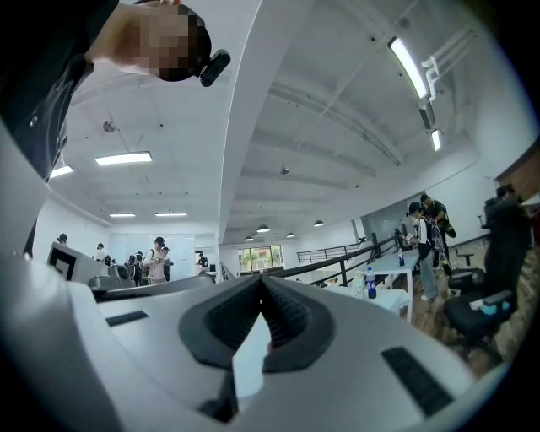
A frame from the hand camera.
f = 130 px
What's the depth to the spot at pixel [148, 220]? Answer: About 450.3 centimetres from the camera.
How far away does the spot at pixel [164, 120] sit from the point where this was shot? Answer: About 169.2 centimetres.
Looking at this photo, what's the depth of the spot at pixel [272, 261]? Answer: It's roughly 765.5 centimetres from the lens.
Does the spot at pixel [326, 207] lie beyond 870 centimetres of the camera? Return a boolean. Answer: false
